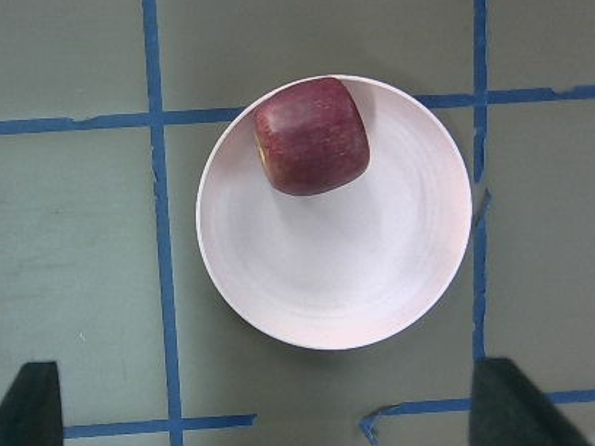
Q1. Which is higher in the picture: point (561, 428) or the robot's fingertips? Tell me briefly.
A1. The robot's fingertips are higher in the picture.

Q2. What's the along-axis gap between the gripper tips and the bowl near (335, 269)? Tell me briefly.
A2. Something like 13.7 inches.

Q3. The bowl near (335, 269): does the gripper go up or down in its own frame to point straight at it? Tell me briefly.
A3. It's down.

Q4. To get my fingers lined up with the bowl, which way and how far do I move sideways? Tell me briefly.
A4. 2.8 inches to the right or so.

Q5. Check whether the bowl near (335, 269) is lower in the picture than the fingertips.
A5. No.

